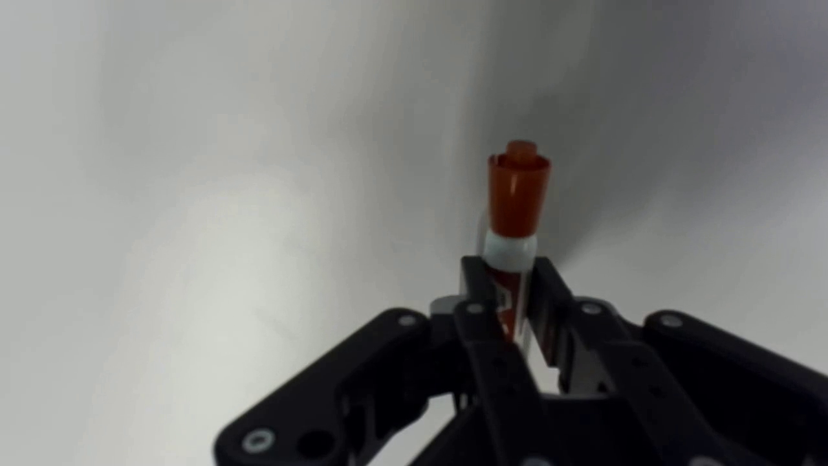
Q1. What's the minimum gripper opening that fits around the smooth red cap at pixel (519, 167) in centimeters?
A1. 1.7 cm.

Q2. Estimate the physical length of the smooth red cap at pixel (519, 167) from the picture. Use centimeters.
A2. 3.0 cm.

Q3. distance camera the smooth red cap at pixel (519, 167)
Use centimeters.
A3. 14.5 cm.

